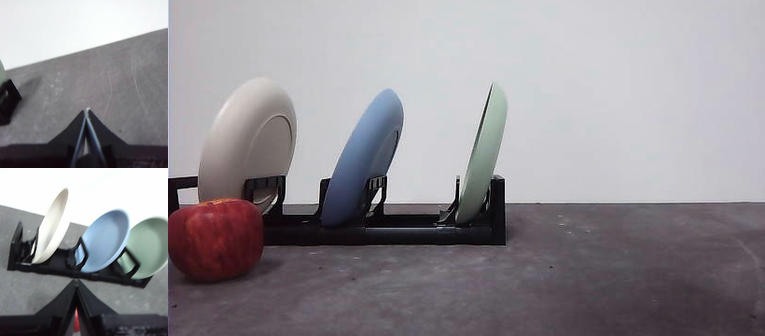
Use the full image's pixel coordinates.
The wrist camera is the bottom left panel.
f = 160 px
> Identify whether the blue plate at (106, 239) is left or right of the gripper in the image. Reply in plain English.
Confirmed: right.
> Are my finger tips less than 13 centimetres off from the rack at (66, 266)?
Nope
> How far should I advance the hand so its fingertips are level with the blue plate at (106, 239)? Reply in plain English.
33.2 centimetres forward.
